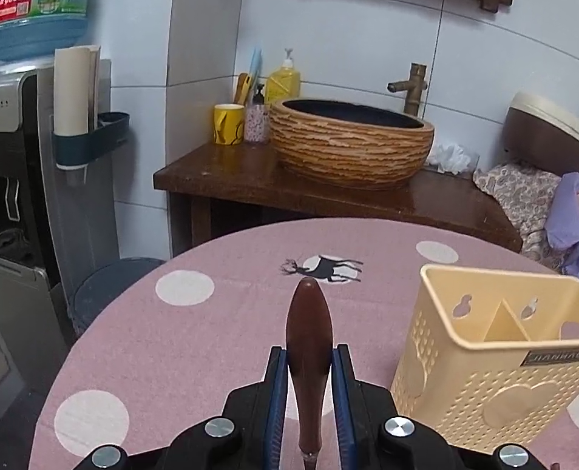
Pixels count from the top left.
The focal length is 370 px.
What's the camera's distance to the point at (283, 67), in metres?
It's about 0.994 metres away.
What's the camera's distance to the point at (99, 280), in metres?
It's about 0.815 metres away.
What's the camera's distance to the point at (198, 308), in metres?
It's about 0.393 metres away.
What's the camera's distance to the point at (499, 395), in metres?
It's about 0.174 metres away.
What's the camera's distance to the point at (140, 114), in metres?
It's about 0.777 metres away.
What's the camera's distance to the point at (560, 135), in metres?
It's about 0.724 metres away.
